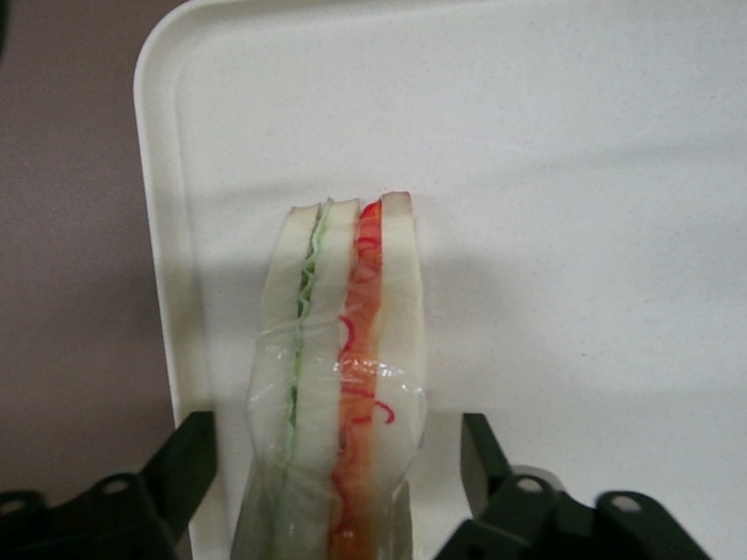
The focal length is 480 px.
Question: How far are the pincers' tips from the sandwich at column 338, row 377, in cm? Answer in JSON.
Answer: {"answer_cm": 3.6}

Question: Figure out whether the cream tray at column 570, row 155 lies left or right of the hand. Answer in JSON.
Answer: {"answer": "right"}

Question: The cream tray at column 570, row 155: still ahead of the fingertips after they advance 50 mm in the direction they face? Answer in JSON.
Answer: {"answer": false}

